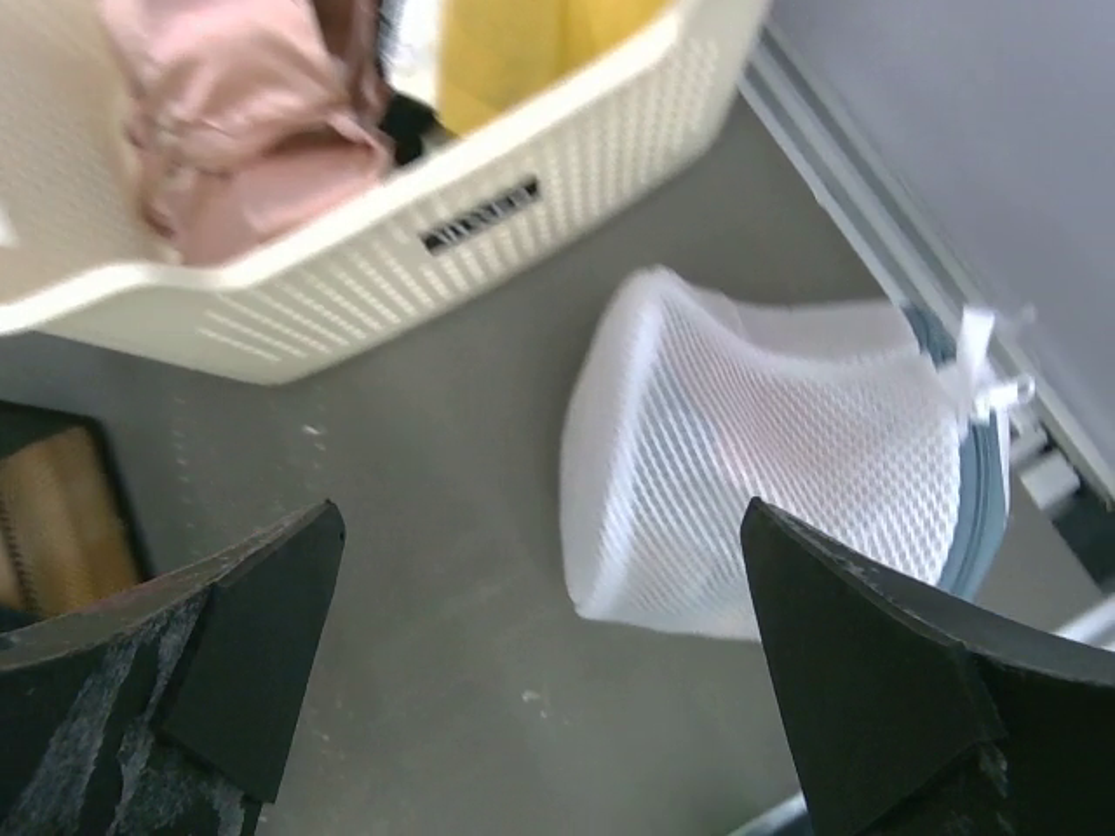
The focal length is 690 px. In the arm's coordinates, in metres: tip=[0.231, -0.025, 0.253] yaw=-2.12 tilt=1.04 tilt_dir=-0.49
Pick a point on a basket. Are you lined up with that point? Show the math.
Basket: at (459, 222)
Where the gripper would land if it went straight down: (575, 525)
Offset right in the image ~ -0.050 m
Offset up in the image ~ 0.129 m
Image right, in the arm's axes = (cos(yaw), sin(yaw)) = (cos(-2.12), sin(-2.12)) = (-0.522, -0.853)
Image up, in the arm's axes = (-sin(yaw), cos(yaw)) = (0.853, -0.522)
Move = offset right * image right + offset up * image up = -0.050 * (-0.522, -0.853) + 0.129 * (0.853, -0.522) = (0.136, -0.025) m
New position = tip + move = (0.231, -0.025) + (0.136, -0.025) = (0.367, -0.050) m
Length of the move = sqrt(0.136**2 + (-0.025)**2) = 0.138 m
Lined up (within 0.02 m)? 0.138 >= 0.02, so no
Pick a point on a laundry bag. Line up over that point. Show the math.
Laundry bag: at (845, 413)
Where the gripper would land if it went straight down: (575, 525)
Offset right in the image ~ 0.099 m
Offset up in the image ~ 0.038 m
Image right, in the arm's axes = (cos(yaw), sin(yaw)) = (cos(-2.12), sin(-2.12)) = (-0.522, -0.853)
Image up, in the arm's axes = (-sin(yaw), cos(yaw)) = (0.853, -0.522)
Move = offset right * image right + offset up * image up = 0.099 * (-0.522, -0.853) + 0.038 * (0.853, -0.522) = (-0.019, -0.104) m
New position = tip + move = (0.231, -0.025) + (-0.019, -0.104) = (0.212, -0.129) m
Length of the move = sqrt((-0.019)**2 + (-0.104)**2) = 0.106 m
Already lined up (within 0.02 m)? 0.106 >= 0.02, so no
